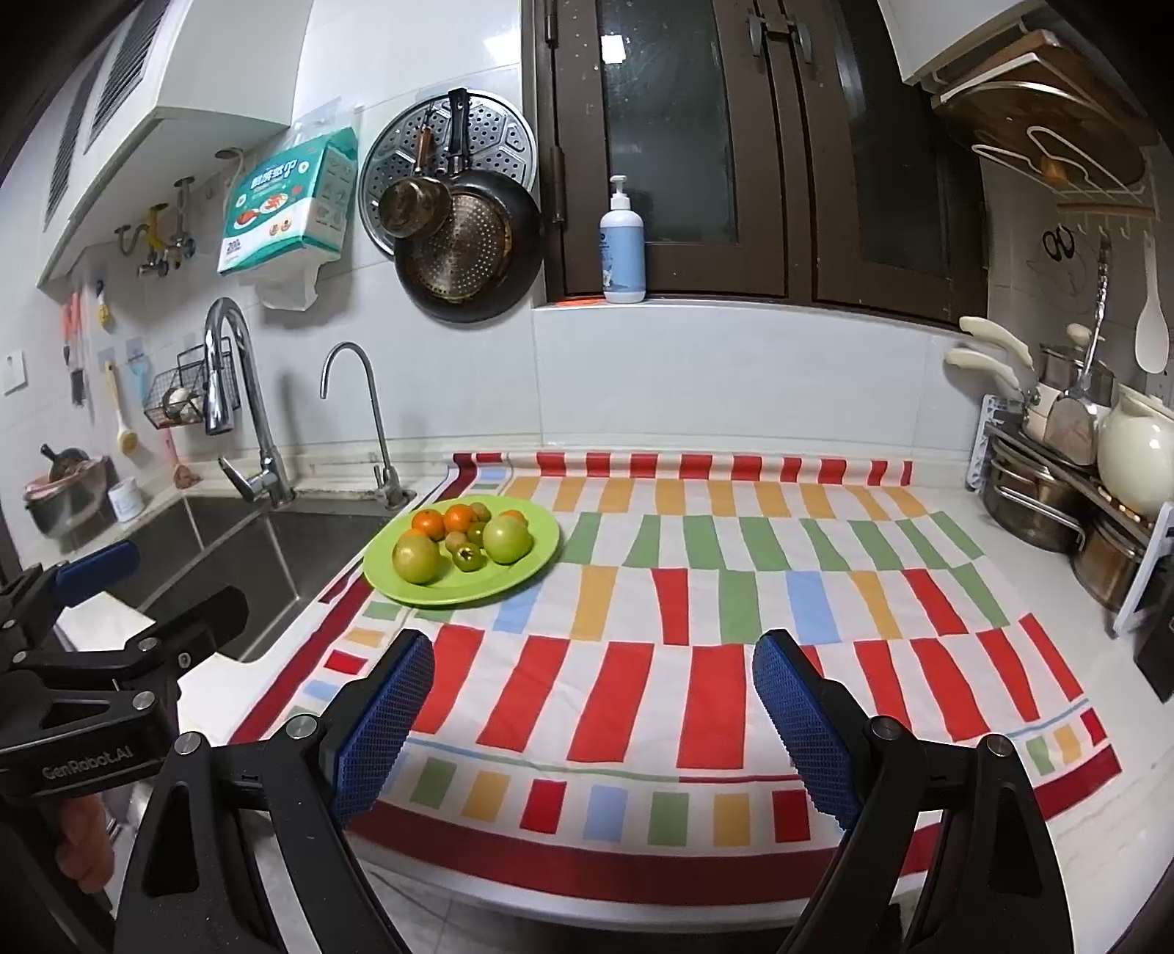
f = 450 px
Input: Work out how far the apple is from the camera's viewpoint. Use mm. Return JSON.
Output: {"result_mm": 445}
Input: Quick check: width of the apple (mm)? Return JSON.
Output: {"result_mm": 49}
Input: Where along the depth axis is the striped cloth, counting from the camera (mm)? Return JSON.
Output: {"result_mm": 411}
